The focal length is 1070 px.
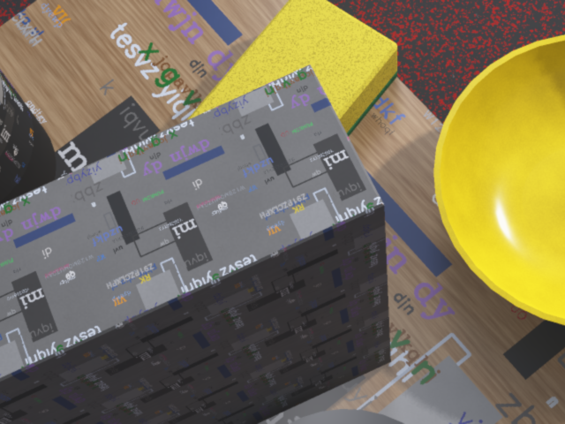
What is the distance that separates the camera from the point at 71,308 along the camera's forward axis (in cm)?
33.3

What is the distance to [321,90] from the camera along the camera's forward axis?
1.149 ft

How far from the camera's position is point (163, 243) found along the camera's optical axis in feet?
1.106

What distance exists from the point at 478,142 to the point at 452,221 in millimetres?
54

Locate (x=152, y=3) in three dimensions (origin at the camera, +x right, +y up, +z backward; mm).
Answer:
(-78, 124, -636)

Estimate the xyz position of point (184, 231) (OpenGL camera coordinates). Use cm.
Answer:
(-3.1, -0.6, -33.8)

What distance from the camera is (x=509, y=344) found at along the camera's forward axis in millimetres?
543

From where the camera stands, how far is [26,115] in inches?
22.14

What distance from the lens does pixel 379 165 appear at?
23.01 inches

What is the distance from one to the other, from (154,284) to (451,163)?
0.255 meters

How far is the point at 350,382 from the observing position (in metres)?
0.545

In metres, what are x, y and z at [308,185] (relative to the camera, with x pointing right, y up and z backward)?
(0.008, 0.009, -0.339)

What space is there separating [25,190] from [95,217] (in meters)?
0.241

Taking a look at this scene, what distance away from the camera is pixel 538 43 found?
21.78 inches

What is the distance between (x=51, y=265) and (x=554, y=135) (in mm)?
328

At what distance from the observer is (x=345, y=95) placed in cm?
56.3

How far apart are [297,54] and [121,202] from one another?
252 millimetres
